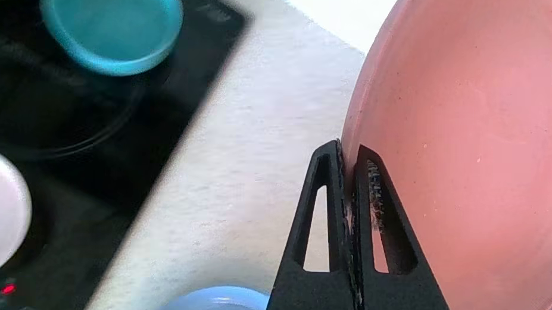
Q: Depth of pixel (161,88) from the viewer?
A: 45.1 centimetres
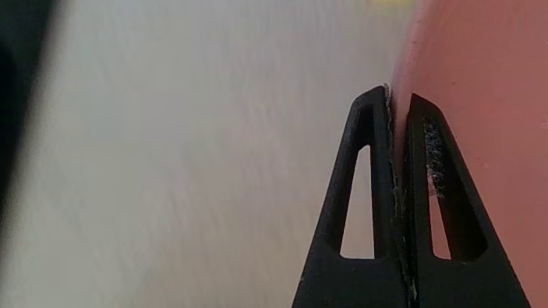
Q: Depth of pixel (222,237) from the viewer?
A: 31.7 centimetres
